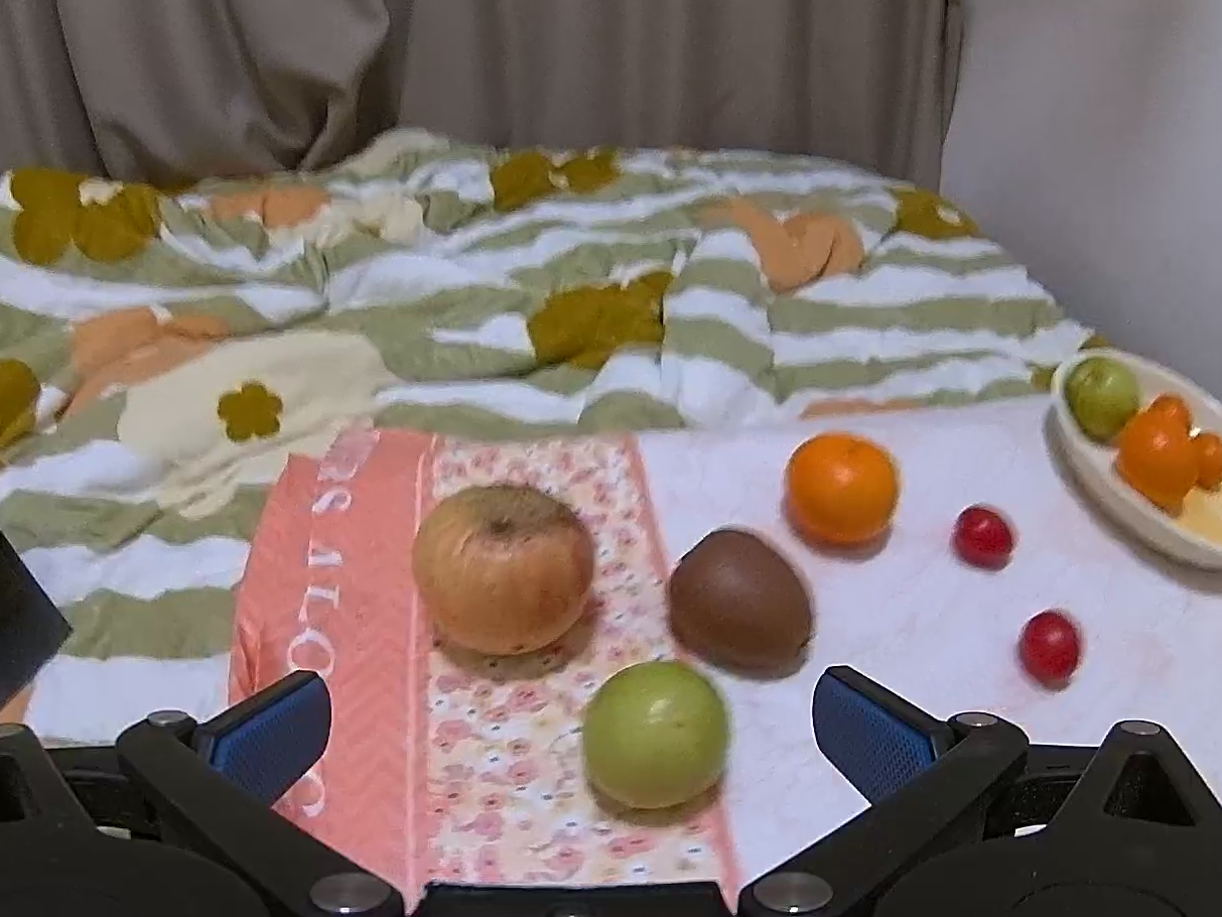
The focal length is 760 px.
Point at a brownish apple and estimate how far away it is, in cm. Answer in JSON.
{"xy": [502, 568], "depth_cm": 27.2}
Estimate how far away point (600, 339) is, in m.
0.785
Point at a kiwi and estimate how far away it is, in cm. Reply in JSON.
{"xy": [738, 601], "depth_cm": 29.1}
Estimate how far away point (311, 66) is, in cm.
104.4
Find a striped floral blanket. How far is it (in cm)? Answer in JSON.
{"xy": [394, 308], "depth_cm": 85.0}
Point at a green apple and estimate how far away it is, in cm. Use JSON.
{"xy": [653, 734], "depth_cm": 23.9}
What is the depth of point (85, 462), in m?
0.642
